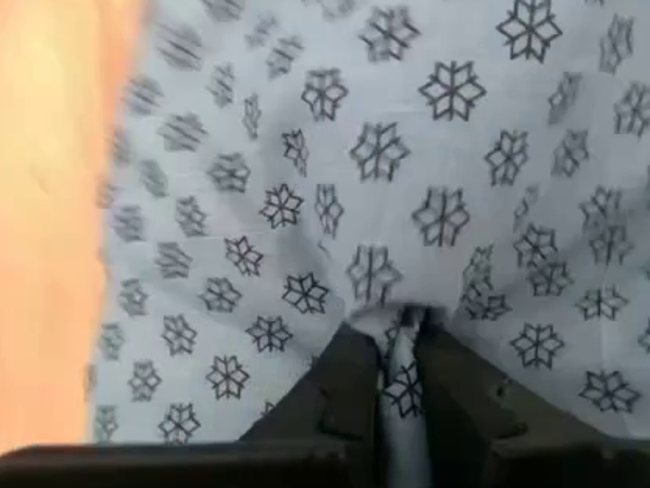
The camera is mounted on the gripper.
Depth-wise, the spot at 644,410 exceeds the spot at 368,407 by 1 inch.
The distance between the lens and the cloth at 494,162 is 4 inches.
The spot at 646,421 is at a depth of 4 inches.
